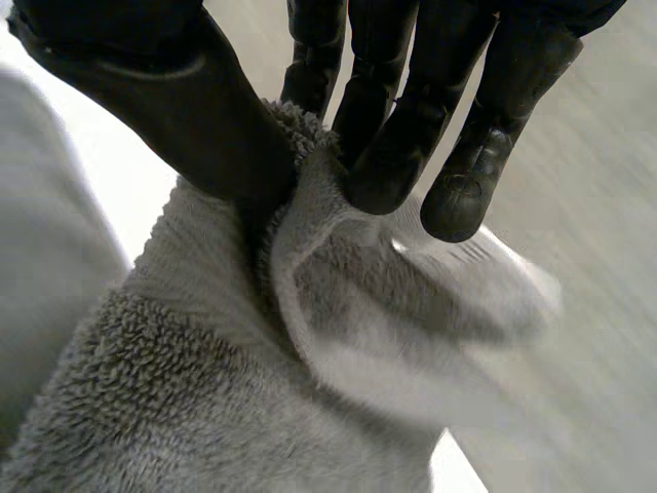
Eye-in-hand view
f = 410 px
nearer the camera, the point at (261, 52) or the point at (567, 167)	The point at (567, 167)
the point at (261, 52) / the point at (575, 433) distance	0.782 meters
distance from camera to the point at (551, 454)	0.530 meters
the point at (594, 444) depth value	0.510 meters
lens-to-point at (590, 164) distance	0.522 meters
